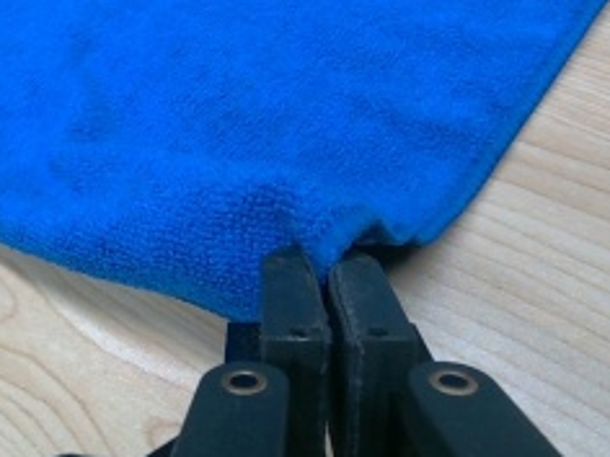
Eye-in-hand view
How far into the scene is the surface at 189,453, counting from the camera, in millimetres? Approx. 56 millimetres
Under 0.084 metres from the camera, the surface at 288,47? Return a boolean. False
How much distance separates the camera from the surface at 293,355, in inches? Approx. 2.9 inches
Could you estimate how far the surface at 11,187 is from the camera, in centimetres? Approx. 16.2 centimetres
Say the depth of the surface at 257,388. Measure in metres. Approx. 0.067 metres
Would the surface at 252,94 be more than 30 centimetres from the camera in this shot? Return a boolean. False
